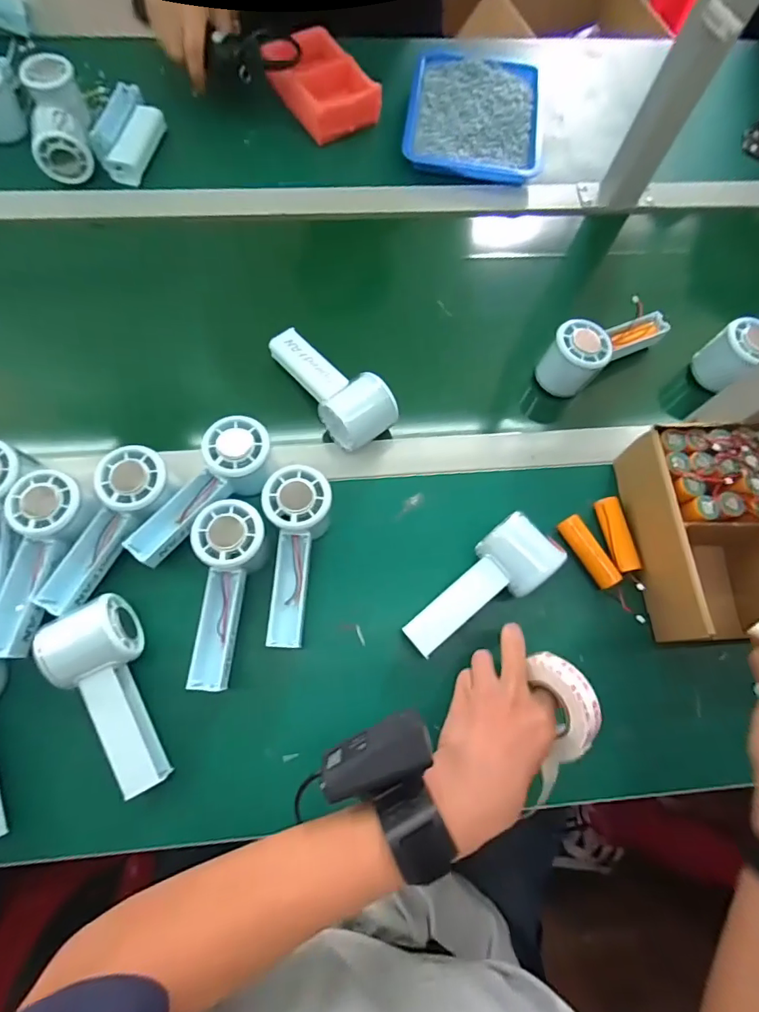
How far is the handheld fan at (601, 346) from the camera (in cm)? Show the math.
Edge pixels: (539, 388), (657, 311)
Actual size ≈ 14.8 cm
Size in the image = sqrt((657 - 539)^2 + (388 - 311)^2) = 141 px
Focal length ≈ 480 px
Distance = focal length * actual size / size in the image = 480 * 14.8 / 141 = 50.4 cm
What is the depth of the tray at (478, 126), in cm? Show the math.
Edge pixels: (406, 117), (538, 117)
Actual size ≈ 17.4 cm
Size in the image = 538 - 406 = 132 px
Distance = focal length * actual size / size in the image = 480 * 17.4 / 132 = 63.3 cm
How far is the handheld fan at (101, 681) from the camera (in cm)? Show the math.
Edge pixels: (72, 612), (164, 781)
Actual size ≈ 15.6 cm
Size in the image = sqrt((164 - 72)^2 + (781 - 612)^2) = 192 px
Distance = focal length * actual size / size in the image = 480 * 15.6 / 192 = 39.0 cm
